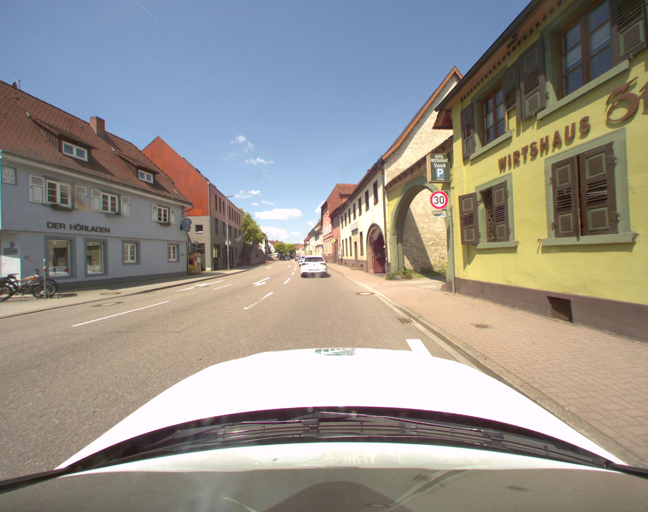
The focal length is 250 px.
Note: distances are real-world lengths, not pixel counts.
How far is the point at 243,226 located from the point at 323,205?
1964 centimetres

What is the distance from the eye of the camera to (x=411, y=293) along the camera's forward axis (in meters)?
8.70

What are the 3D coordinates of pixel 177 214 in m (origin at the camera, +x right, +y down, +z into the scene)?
(-11.25, -3.16, 19.95)

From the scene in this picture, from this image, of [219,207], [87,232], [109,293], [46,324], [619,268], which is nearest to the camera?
[619,268]

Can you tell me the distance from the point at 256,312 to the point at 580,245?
6.85 meters

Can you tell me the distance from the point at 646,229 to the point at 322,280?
40.6 ft

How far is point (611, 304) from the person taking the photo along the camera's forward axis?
3820mm

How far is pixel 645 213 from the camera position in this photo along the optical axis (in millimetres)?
3407

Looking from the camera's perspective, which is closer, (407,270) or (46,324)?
(46,324)

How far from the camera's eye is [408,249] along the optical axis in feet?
44.1

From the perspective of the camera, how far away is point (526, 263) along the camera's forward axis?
5.38 meters

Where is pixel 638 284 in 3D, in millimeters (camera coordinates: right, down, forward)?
(4526, 403, 3514)

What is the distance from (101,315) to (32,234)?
27.1 feet

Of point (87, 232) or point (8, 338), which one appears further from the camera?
point (87, 232)

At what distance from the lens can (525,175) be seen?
5294mm

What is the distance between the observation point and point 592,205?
4.03m

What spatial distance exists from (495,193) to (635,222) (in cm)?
278

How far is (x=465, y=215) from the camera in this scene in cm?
728

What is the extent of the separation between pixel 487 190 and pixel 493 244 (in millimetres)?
1478

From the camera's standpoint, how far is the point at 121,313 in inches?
294

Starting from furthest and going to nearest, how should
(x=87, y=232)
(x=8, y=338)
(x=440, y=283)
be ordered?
(x=87, y=232)
(x=440, y=283)
(x=8, y=338)

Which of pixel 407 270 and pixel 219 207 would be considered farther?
pixel 219 207

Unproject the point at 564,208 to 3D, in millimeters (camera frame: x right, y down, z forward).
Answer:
(4397, -861, 4478)
